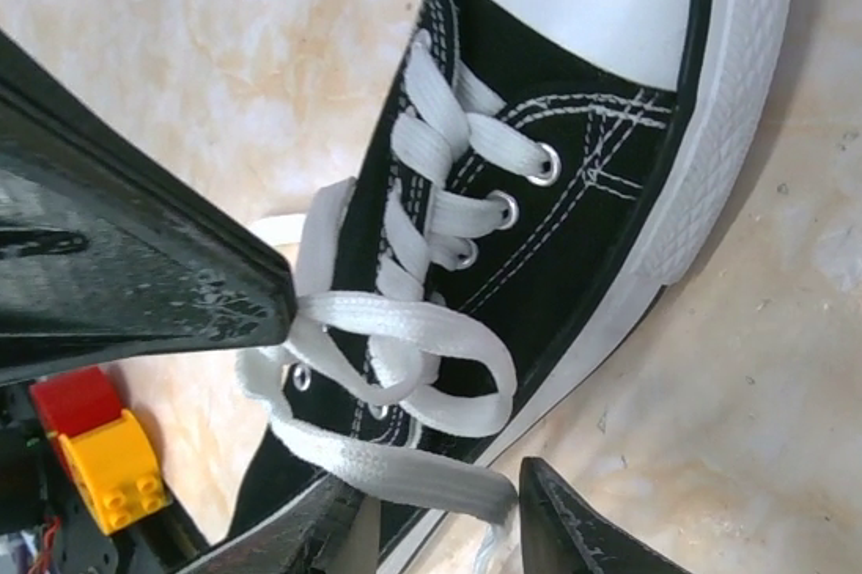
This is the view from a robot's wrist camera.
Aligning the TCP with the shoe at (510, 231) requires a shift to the right.
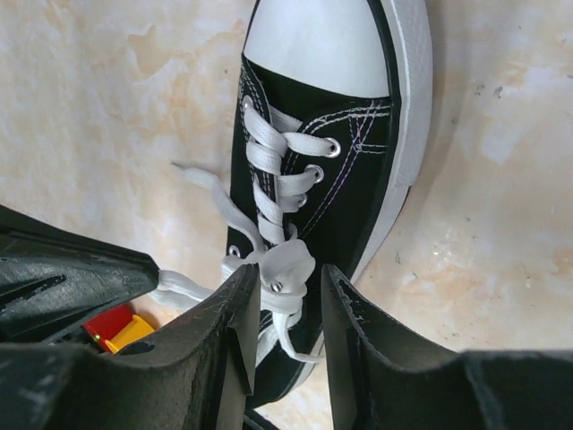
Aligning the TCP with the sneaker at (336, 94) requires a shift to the right.
